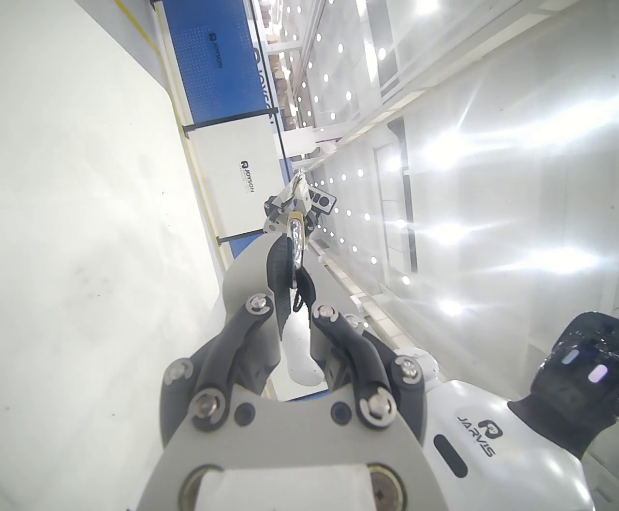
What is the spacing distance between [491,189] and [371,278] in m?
4.227

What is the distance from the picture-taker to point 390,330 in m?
5.873

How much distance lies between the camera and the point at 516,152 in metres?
2.501

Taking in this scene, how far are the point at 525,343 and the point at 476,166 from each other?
2.522m

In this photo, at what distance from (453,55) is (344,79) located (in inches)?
127.95

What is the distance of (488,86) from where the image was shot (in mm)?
2575

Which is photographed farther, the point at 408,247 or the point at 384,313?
the point at 384,313

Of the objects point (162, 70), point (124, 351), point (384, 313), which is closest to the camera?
point (124, 351)

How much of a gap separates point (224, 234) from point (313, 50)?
20.229 feet

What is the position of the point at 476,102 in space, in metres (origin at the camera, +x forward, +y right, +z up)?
(2.770, 2.246, 1.955)

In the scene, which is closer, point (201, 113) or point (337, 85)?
point (201, 113)

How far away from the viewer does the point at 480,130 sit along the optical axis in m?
2.832

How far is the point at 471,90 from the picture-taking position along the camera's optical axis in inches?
109.97

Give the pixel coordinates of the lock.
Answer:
[295, 234]

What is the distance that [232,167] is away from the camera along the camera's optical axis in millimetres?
2900

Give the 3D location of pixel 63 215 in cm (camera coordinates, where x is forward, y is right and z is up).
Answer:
(22.6, -24.6, 4.3)

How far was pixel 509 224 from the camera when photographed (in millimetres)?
2813

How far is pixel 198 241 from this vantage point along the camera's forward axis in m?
0.658
